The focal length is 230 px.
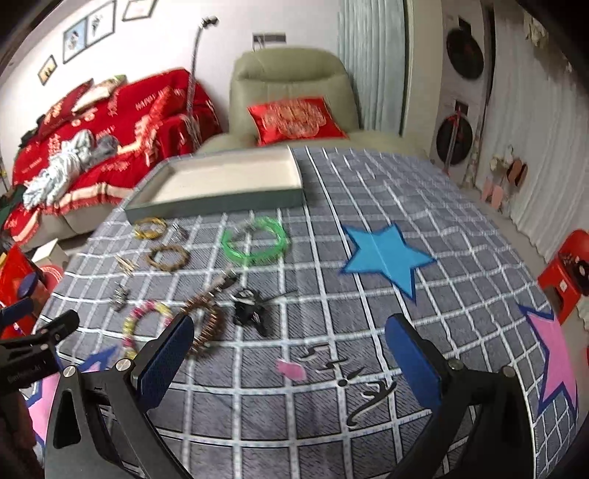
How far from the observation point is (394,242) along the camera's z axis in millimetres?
274

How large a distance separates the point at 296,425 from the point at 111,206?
1334 mm

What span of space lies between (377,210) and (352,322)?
0.671 ft

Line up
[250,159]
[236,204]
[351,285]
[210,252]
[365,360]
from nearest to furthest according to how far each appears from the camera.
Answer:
[365,360] < [351,285] < [210,252] < [236,204] < [250,159]

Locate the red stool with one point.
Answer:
(563, 272)

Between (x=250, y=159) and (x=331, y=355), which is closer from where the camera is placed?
(x=331, y=355)

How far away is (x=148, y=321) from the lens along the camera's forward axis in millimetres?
190

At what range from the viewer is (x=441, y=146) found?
4.499 ft

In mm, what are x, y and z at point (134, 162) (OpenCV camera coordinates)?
(-785, -456, 894)

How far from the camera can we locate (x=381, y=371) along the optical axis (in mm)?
154

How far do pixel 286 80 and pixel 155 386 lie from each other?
149.6 centimetres

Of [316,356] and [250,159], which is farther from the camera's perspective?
[250,159]

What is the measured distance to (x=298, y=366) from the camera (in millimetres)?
164

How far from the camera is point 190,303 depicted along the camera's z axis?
0.205 meters

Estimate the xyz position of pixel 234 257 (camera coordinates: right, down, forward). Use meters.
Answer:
(-0.062, 0.006, 0.256)

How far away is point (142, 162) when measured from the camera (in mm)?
883

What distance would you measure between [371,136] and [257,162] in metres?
0.770

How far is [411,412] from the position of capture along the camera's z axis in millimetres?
122
